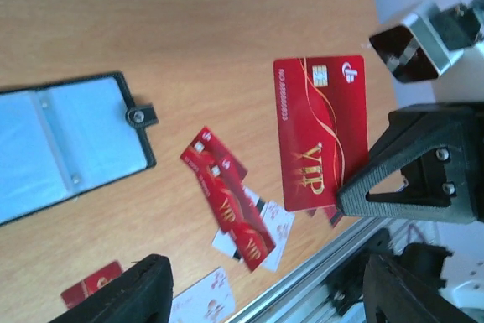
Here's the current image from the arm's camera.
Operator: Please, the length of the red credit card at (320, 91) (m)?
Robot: Approximately 0.084m.
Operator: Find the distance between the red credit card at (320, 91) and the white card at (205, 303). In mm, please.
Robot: Approximately 304mm.
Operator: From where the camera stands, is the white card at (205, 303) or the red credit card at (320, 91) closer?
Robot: The red credit card.
